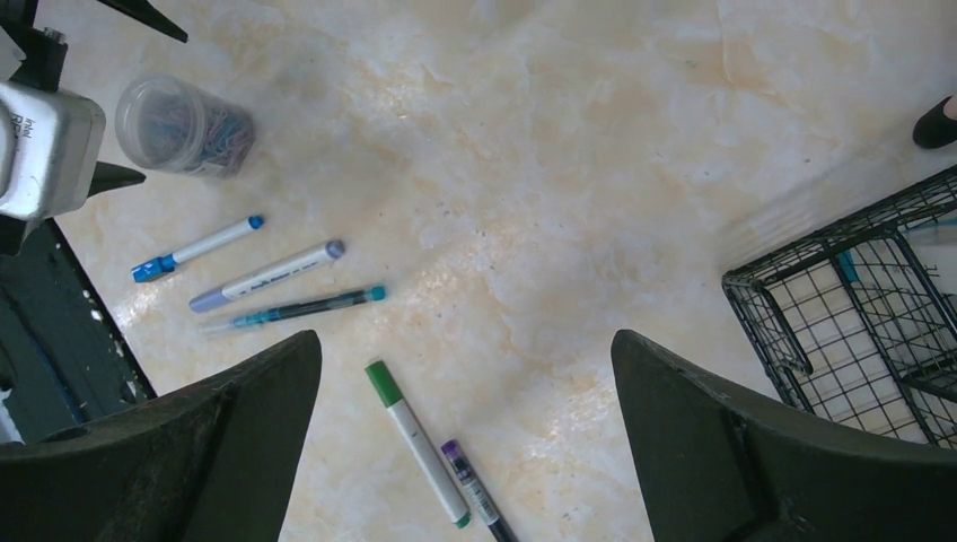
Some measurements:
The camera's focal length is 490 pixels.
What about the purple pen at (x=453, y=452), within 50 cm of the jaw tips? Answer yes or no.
yes
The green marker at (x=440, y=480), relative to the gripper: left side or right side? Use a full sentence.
Horizontally, the green marker at (x=440, y=480) is offset from the gripper to the left.
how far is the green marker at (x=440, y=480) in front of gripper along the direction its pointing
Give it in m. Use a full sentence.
The fingertips would draw even with the green marker at (x=440, y=480) after a forward move of 0.023 m.
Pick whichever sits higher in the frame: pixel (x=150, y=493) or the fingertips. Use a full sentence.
The fingertips are higher in the frame.
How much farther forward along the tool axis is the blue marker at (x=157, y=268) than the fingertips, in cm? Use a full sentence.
Along the gripper's pointing direction, the blue marker at (x=157, y=268) lies ahead of the fingertips by 15.0 cm.
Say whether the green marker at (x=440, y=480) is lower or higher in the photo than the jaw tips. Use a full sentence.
In the photo, the green marker at (x=440, y=480) appears lower than the jaw tips.
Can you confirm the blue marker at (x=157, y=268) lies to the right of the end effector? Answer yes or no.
no
